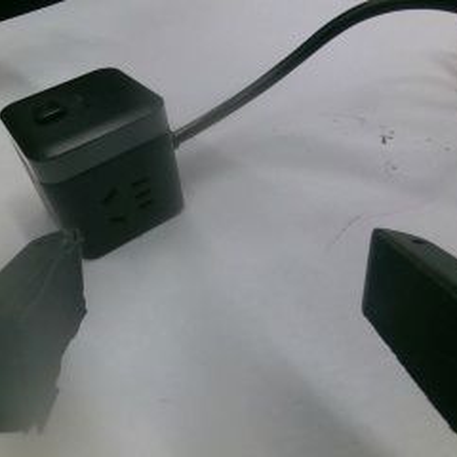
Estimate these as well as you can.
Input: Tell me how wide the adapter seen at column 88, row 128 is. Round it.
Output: 6 centimetres
